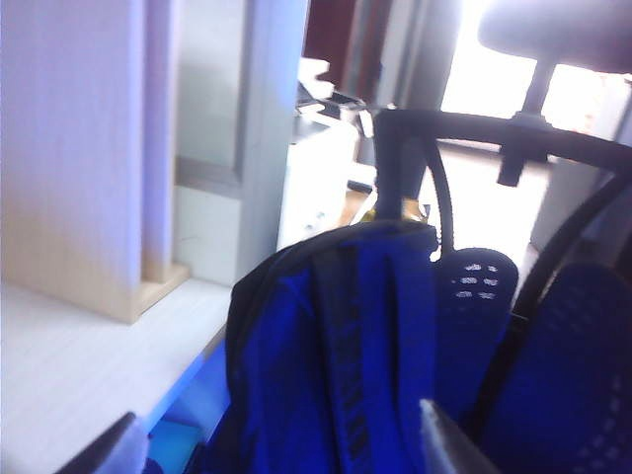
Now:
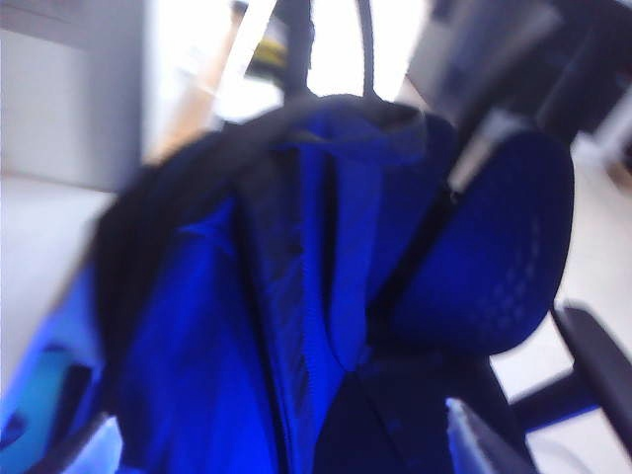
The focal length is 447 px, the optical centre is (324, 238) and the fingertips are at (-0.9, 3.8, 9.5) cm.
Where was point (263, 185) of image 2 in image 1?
[326, 262]
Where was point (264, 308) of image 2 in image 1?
[325, 346]
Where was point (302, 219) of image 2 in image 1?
[361, 296]
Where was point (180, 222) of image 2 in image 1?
[278, 276]
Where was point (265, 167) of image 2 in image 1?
[330, 254]
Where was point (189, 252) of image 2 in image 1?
[280, 298]
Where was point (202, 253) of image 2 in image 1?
[289, 301]
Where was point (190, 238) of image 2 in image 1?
[282, 288]
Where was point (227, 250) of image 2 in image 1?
[306, 307]
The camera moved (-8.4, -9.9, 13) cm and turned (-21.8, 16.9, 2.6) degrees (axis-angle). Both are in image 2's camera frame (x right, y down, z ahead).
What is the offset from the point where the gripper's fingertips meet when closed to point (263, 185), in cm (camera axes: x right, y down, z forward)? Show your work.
In image 1: (326, 262)
Lens distortion: small
Without the rotation = (326, 262) rotated by (21.8, -16.9, -2.6) degrees = (182, 85)
Shift in y = 85 - 185 = -100 px
Pixels from centre = 85 - 238 = -153 px
Depth = (focal length · move down - pixels from centre · move ahead) / shift = (447 · (-9.9) - (-153) · 13) / (-100) = (-4425.3 - (-1989)) / (-100) = -2436.3 / (-100) = 24.4 cm
Right of the camera = (x - centre x) · depth / focal length = (263 - 324) · 24.4 / 447 = -3.3 cm
Down from the camera = (y - centre y) · depth / focal length = (185 - 238) · 24.4 / 447 = -2.9 cm
From the fingertips = (right, down, depth) - fingertips = (-3.3, -2.9, 24.4) - (-0.9, 3.8, 9.5) = (-2.4, -6.7, 14.9) cm
If I closed now, would that point be between the fingertips? no
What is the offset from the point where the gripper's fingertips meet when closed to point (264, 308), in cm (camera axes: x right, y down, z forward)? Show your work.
In image 1: (325, 346)
Lens distortion: small
Without the rotation = (325, 346) rotated by (21.8, -16.9, -2.6) degrees = (190, 176)
Shift in y = 176 - 308 = -132 px
Pixels from centre = 176 - 238 = -62 px
Depth = (focal length · move down - pixels from centre · move ahead) / shift = (447 · (-9.9) - (-62) · 13) / (-132) = (-4425.3 - (-806)) / (-132) = -3619.3 / (-132) = 27.4 cm
Right of the camera = (x - centre x) · depth / focal length = (264 - 324) · 27.4 / 447 = -3.7 cm
Down from the camera = (y - centre y) · depth / focal length = (308 - 238) · 27.4 / 447 = 4.3 cm
From the fingertips = (right, down, depth) - fingertips = (-3.7, 4.3, 27.4) - (-0.9, 3.8, 9.5) = (-2.8, 0.5, 17.9) cm
If I closed now, would that point be between the fingertips? no
